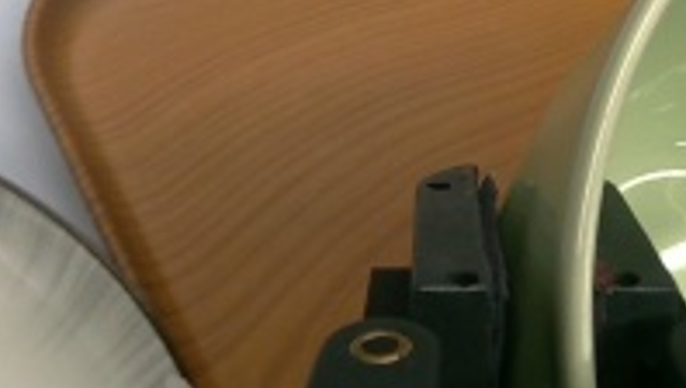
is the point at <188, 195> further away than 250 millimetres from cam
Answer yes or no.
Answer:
No.
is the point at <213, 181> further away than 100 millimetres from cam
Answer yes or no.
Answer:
Yes.
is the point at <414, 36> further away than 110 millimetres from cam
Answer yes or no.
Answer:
Yes.
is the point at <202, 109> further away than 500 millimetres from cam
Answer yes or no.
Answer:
No.
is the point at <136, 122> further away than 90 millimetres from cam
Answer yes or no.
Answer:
Yes.
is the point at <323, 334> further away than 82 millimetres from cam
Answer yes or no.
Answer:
Yes.
